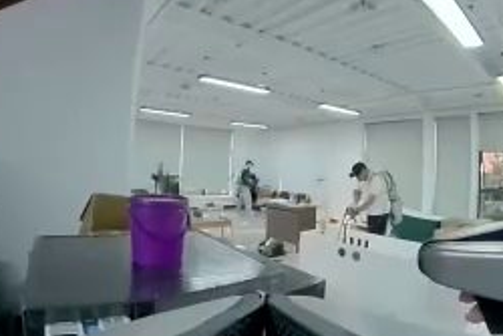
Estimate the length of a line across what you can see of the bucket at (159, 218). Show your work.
Real span ≈ 14.0 cm
Edges: (131, 233), (186, 233)
Span in pixels = 186 - 131 = 55 px
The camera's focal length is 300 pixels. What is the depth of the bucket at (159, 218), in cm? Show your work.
Depth = focal length × real span / span in pixels = 300 × 14.0 / 55 = 76.4 cm
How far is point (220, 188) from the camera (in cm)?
643.1
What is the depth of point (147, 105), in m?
5.841
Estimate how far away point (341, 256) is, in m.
3.385
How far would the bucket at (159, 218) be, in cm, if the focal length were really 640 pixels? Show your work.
Depth = focal length × real span / span in pixels = 640 × 14.0 / 55 = 162.9 cm
